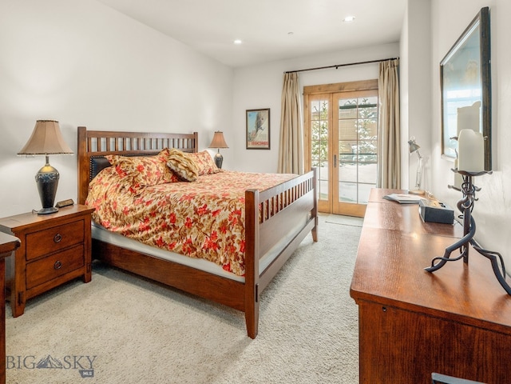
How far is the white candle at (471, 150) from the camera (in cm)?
102.3
